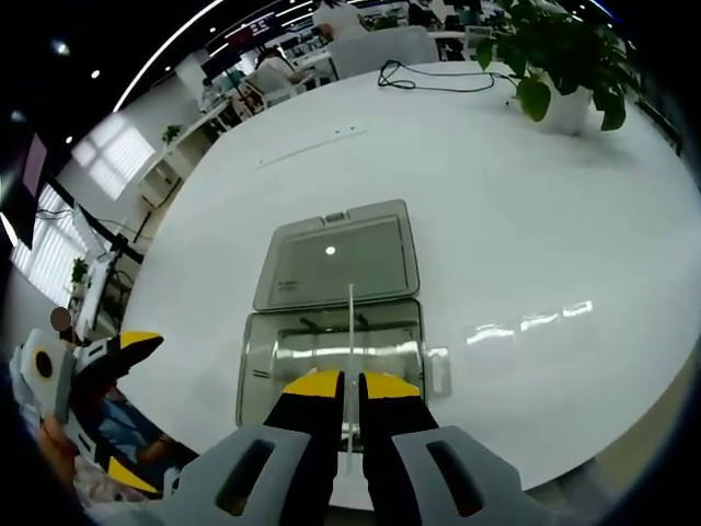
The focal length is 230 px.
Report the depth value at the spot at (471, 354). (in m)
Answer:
0.17
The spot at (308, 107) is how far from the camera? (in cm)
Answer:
61
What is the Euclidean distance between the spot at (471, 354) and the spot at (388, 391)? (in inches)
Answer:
5
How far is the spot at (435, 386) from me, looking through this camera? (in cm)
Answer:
17
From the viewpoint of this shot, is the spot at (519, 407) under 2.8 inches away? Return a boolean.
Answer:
False
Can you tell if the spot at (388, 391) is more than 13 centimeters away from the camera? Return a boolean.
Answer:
False
